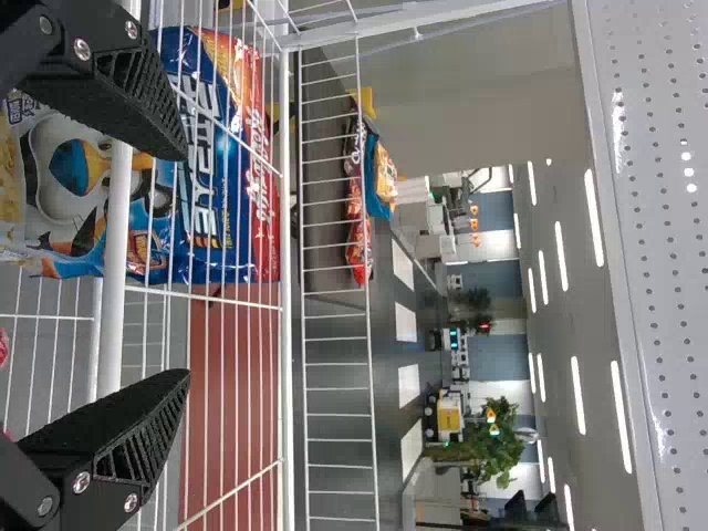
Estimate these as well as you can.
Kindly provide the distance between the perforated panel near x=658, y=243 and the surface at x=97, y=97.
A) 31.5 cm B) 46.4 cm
B
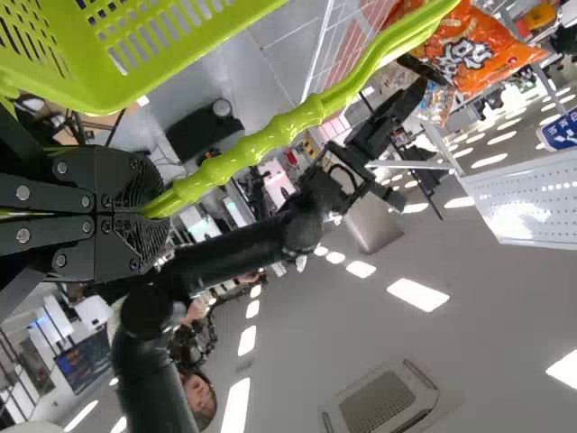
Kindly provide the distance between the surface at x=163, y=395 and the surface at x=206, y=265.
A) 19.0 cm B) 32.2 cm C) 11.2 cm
A
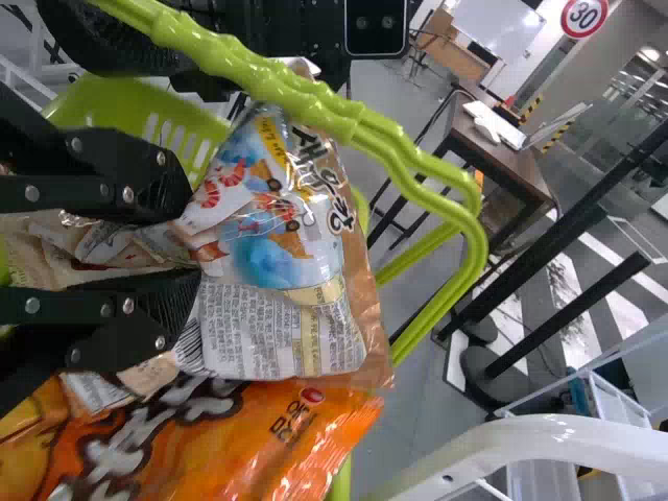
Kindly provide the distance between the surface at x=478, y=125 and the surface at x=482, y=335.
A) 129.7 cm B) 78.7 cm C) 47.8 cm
A
